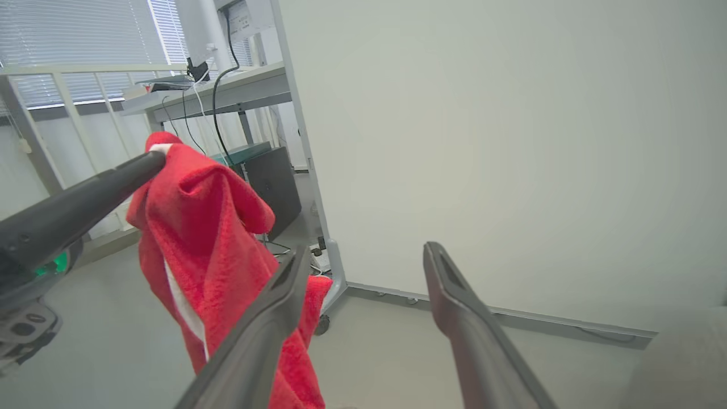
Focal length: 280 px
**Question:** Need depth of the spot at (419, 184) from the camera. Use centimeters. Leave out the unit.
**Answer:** 70.3

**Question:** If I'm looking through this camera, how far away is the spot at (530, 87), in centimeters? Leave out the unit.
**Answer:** 52.3

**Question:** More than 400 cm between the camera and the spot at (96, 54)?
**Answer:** no

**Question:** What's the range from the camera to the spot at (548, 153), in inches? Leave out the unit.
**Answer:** 21.8

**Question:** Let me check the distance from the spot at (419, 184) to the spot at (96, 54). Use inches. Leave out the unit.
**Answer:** 110.7

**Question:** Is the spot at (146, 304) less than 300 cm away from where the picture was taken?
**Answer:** yes

